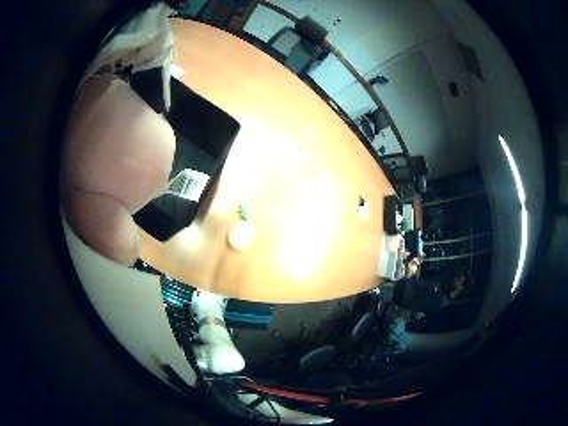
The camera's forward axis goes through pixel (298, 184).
Tell me the distance between the camera and the spot at pixel (x=380, y=100).
1) 2080 millimetres
2) 5951 millimetres
3) 10067 millimetres
4) 3518 millimetres
1)
The spot at pixel (x=370, y=260) to the spot at pixel (x=272, y=70), how far?
1) 1655 millimetres
2) 1107 millimetres
1)
how far away is the spot at pixel (x=370, y=260) from the camera in this shot
1) 948 millimetres
2) 1410 millimetres
3) 2097 millimetres
1)
610 millimetres: is the spot at pixel (x=357, y=142) farther than that from the camera?
1) Yes
2) No
1)
Guess how far the spot at pixel (x=295, y=167) is from the lens.
1) 1376 millimetres
2) 2778 millimetres
3) 682 millimetres
3)
What depth would a depth sensor at the camera report for the spot at pixel (x=272, y=70)?
1) 419 millimetres
2) 741 millimetres
2)
